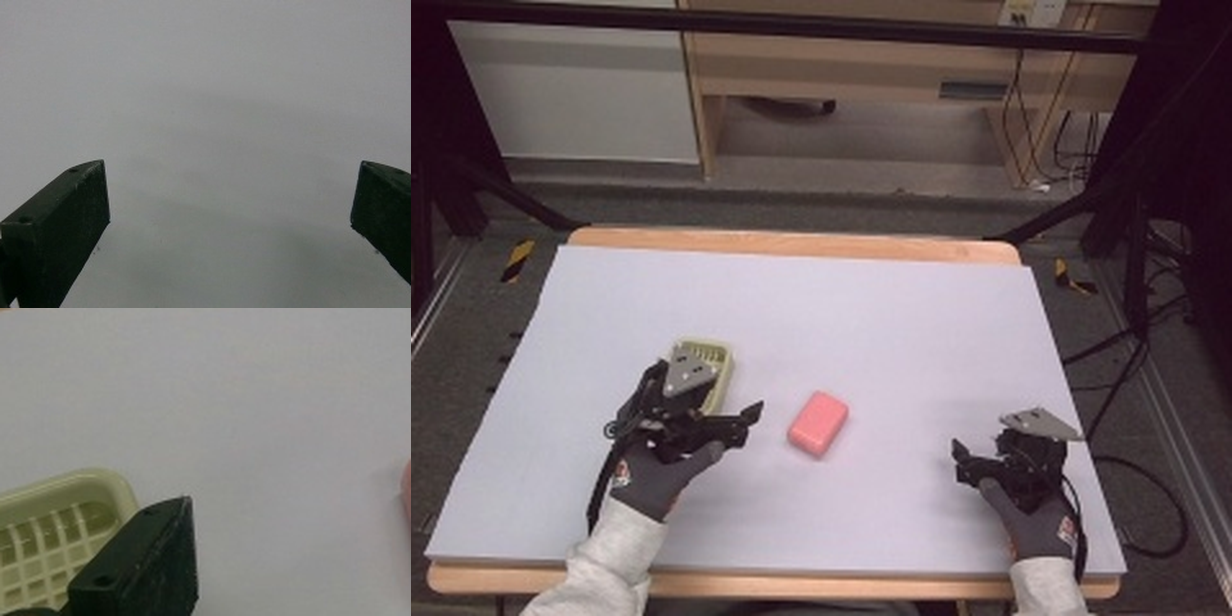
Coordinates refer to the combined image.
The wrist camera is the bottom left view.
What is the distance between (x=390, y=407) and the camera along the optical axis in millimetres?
268

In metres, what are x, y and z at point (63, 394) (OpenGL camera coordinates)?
(-0.083, 0.040, -0.305)

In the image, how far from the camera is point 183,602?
0.091 metres

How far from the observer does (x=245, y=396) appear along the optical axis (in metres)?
0.288

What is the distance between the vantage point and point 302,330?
1.080ft

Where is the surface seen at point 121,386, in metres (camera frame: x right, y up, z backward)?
(-0.050, 0.046, -0.305)

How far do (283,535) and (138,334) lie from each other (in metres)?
0.192

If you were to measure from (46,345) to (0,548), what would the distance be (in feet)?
0.569

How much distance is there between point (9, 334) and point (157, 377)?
0.116 metres

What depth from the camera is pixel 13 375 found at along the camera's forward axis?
322 mm

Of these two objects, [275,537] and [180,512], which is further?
[275,537]

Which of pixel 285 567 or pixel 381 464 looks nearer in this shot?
pixel 285 567

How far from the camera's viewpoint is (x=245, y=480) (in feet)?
0.796

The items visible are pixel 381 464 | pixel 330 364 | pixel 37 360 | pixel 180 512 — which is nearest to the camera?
pixel 180 512

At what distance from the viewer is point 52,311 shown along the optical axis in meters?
0.371

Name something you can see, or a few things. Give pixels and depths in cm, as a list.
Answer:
- dish (5, 555): 21.0 cm

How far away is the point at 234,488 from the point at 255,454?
26 mm

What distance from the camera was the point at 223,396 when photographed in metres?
0.290
